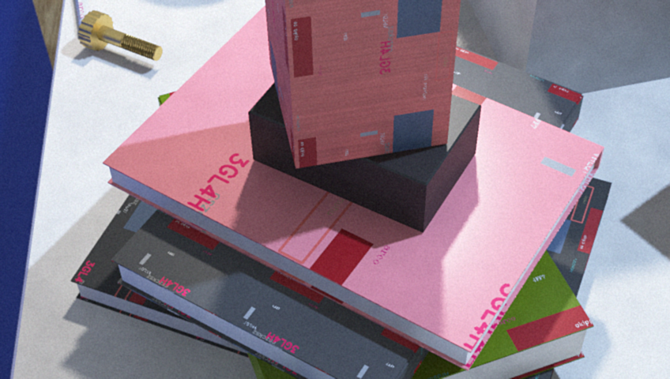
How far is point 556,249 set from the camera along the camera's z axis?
1.844ft

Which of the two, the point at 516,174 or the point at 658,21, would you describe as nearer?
the point at 516,174

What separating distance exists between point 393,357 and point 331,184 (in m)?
0.09

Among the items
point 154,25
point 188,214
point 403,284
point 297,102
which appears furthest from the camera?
point 154,25

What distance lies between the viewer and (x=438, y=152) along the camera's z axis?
1.569 feet

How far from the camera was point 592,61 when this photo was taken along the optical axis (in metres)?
0.64

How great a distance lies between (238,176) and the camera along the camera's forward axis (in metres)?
0.52

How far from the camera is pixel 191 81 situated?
55.9 centimetres

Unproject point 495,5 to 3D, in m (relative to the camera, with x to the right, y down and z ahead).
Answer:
(0.097, -0.111, 0.661)

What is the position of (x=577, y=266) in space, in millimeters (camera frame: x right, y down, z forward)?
(123, 39, 555)

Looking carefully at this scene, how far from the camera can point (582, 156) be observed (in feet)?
1.71

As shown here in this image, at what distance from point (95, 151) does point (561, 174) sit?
27.2cm

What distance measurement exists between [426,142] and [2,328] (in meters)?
0.90

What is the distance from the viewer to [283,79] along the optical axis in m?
0.46

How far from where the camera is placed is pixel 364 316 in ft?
1.58

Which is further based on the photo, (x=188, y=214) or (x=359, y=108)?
(x=188, y=214)

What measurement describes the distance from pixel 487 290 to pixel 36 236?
259mm
